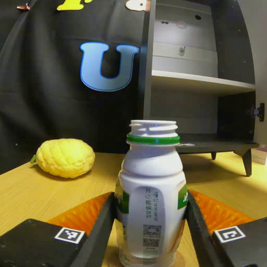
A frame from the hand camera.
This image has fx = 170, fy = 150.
Report the depth value at the yellow fruit at (65,157). Report lengths in centimeters. 45.5
Report the depth value at the shelf at (199,82). Report lengths in centimeters. 41.6
Report the depth value at the point at (187,64). Report lengths in centimeters. 65.5
Report the depth value at the bottle at (151,205). Report lengths in centimeters. 10.1
